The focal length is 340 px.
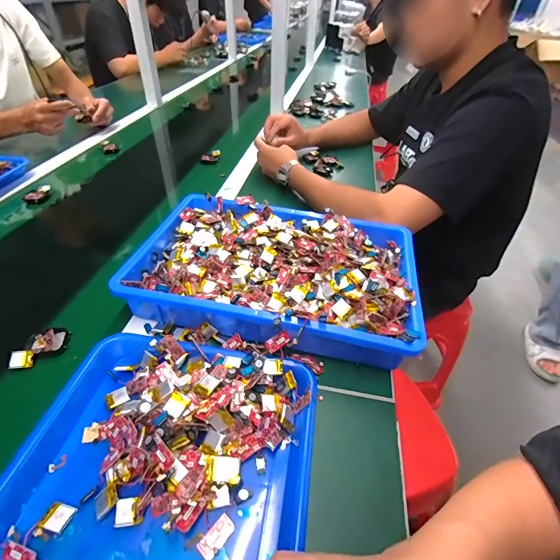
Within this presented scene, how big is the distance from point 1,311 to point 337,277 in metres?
0.776

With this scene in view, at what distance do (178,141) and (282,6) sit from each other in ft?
4.221

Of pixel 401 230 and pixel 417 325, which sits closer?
pixel 417 325

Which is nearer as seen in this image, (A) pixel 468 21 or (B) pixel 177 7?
(A) pixel 468 21

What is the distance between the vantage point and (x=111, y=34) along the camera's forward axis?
1.447 m

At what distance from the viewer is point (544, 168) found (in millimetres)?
2209

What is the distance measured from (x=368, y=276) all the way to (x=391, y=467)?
8.71 inches

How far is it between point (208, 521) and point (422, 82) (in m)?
0.897

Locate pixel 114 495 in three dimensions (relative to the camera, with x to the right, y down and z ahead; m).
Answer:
(-0.137, 0.178, 0.278)

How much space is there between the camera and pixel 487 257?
2.509 ft

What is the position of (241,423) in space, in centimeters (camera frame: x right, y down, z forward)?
(-3.5, 13.3, 31.1)

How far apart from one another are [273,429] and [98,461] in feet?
0.536

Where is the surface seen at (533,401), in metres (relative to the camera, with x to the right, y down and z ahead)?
(0.995, 0.476, 1.315)

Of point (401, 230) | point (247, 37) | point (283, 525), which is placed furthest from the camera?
point (247, 37)

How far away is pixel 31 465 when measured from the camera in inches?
12.29

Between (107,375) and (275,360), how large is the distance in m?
0.186

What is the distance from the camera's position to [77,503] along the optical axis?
0.927 feet

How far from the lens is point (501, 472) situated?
0.276 meters

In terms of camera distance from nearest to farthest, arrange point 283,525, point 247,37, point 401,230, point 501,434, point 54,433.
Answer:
point 283,525, point 54,433, point 401,230, point 501,434, point 247,37

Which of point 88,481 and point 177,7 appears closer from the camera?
point 88,481

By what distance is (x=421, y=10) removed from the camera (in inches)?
22.16

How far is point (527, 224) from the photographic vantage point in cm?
195.4

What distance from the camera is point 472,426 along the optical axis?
4.411 feet
